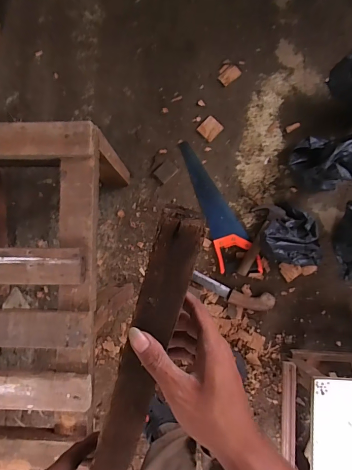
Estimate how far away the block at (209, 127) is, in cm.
99.0
